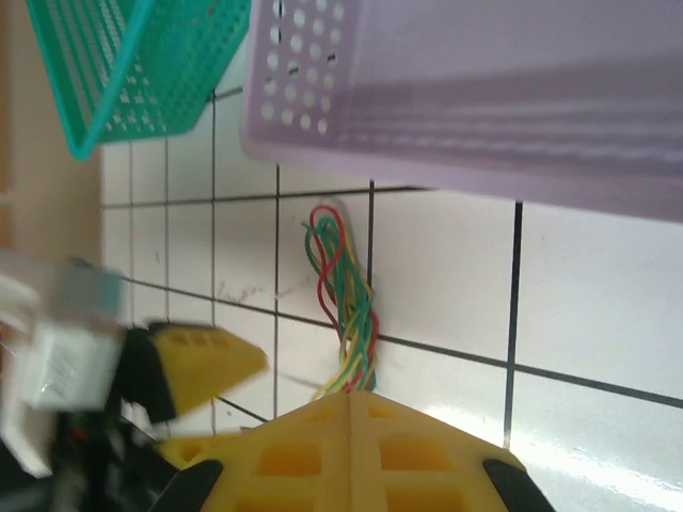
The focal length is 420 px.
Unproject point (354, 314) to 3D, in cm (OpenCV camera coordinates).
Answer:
(0.9, 3.6, 28.5)

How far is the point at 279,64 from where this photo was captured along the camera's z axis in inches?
9.95

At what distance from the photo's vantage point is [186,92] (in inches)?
15.31

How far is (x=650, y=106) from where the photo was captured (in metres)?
0.184

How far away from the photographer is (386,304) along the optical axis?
0.285 m

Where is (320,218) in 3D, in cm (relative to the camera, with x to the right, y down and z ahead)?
(-1.6, -3.2, 32.2)

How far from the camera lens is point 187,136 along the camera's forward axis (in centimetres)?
45.1

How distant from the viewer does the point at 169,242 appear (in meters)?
0.488

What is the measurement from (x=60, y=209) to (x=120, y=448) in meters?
0.603

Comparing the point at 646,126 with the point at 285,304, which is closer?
the point at 646,126

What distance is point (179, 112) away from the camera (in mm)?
407

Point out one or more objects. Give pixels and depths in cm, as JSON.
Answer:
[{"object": "purple basket", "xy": [480, 96], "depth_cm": 23.5}]

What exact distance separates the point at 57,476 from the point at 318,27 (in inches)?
10.89

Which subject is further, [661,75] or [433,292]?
[433,292]

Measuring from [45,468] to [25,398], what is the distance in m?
0.038

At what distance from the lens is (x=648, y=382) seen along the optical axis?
19.0cm

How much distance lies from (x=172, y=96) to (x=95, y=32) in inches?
7.80

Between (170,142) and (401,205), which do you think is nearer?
(401,205)
